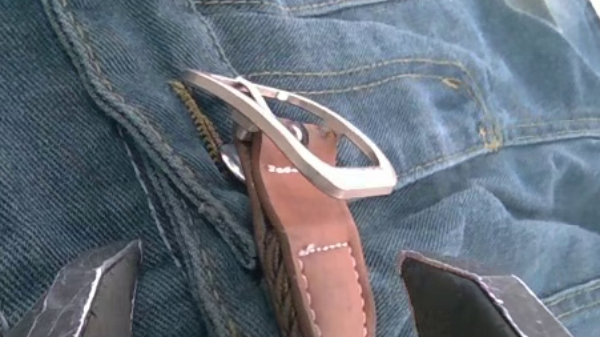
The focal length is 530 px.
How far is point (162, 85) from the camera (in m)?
0.12
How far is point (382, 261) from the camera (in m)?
0.14
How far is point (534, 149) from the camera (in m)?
0.23
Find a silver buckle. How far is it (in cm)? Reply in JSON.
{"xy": [342, 183], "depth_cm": 9.7}
